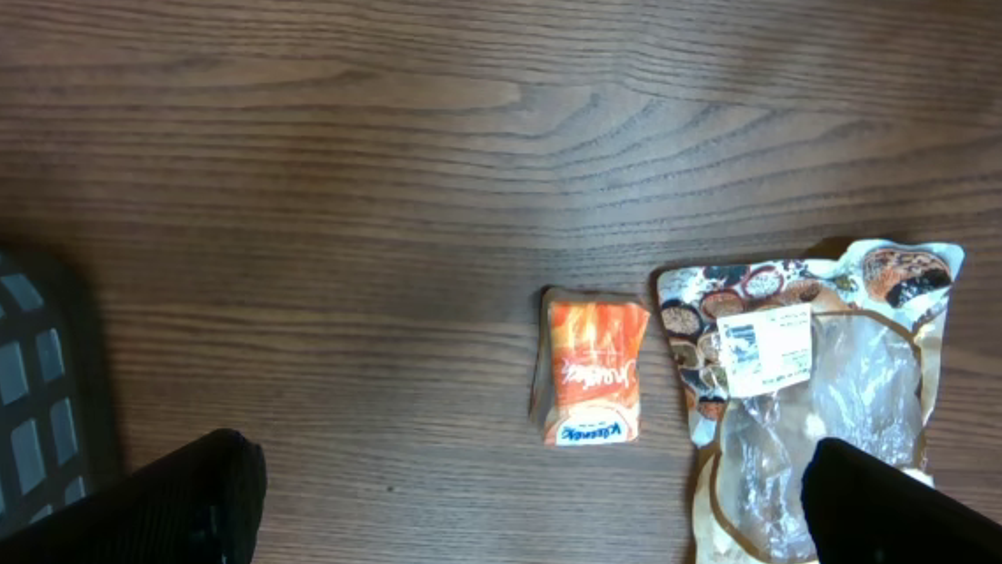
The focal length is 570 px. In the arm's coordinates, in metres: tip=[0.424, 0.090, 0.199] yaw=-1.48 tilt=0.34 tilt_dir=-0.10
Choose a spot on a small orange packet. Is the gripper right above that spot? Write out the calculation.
Small orange packet: pixel (590, 323)
Spot straight below the gripper: (499, 277)
Offset right in the picture ≈ 0.044 m
Offset up in the picture ≈ -0.018 m
Picture right, in the arm's axes = (cos(yaw), sin(yaw)) = (cos(-1.48), sin(-1.48)) = (0.091, -0.996)
Picture up, in the arm's axes = (-sin(yaw), cos(yaw)) = (0.996, 0.091)
Move = offset right × picture right + offset up × picture up = 0.044 × (0.091, -0.996) + (-0.018) × (0.996, 0.091) = (-0.014, -0.045) m
New position = tip + move = (0.424, 0.090) + (-0.014, -0.045) = (0.410, 0.045) m
Length of the move = √((-0.014)² + (-0.045)²) = 0.047 m
Lined up (within 0.02 m)? 0.047 ≥ 0.02, so no
